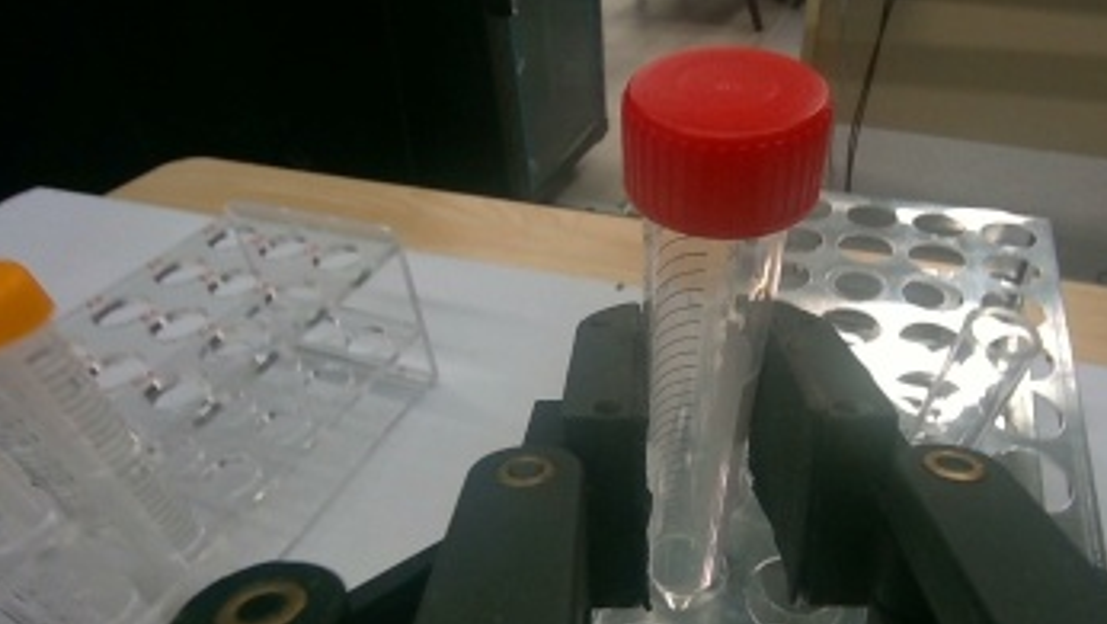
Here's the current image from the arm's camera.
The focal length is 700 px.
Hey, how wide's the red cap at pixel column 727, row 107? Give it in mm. 18 millimeters.
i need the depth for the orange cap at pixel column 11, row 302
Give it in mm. 145 millimeters.
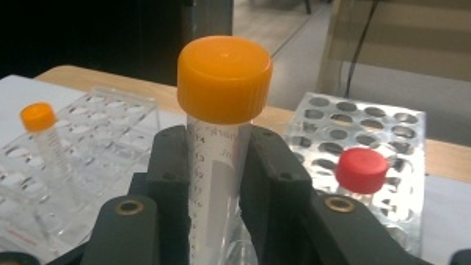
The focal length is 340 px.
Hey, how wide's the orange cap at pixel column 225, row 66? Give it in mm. 18 millimeters.
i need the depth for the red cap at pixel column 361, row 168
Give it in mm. 145 millimeters.
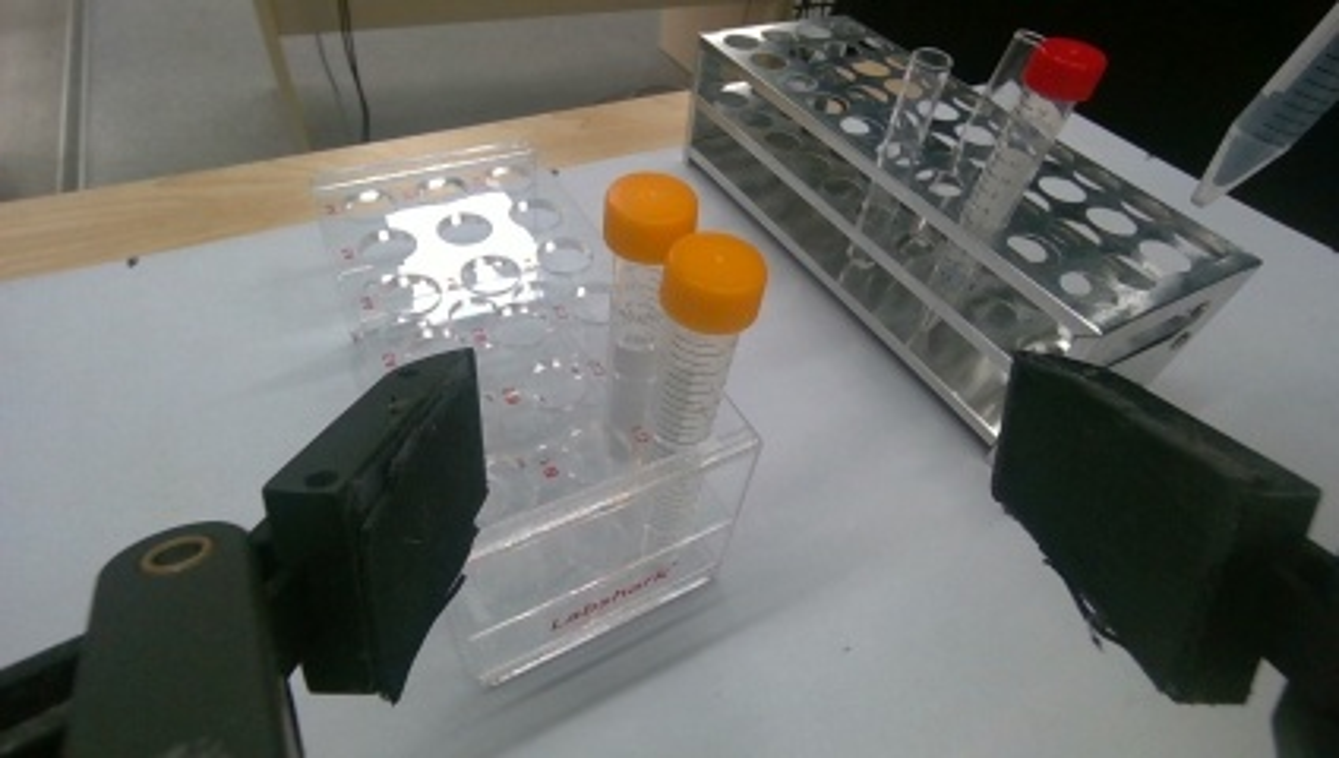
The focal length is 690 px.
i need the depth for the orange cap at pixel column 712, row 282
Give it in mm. 133 millimeters.
